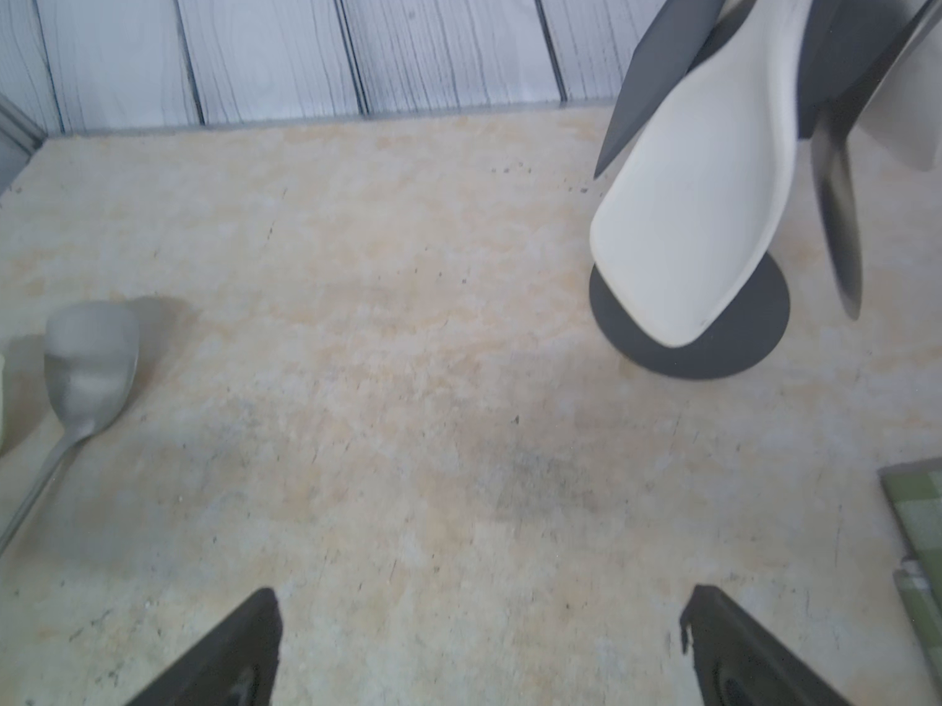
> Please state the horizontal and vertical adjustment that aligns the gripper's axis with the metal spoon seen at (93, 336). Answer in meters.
left 0.327, then down 0.049
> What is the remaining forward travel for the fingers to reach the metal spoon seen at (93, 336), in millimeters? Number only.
247
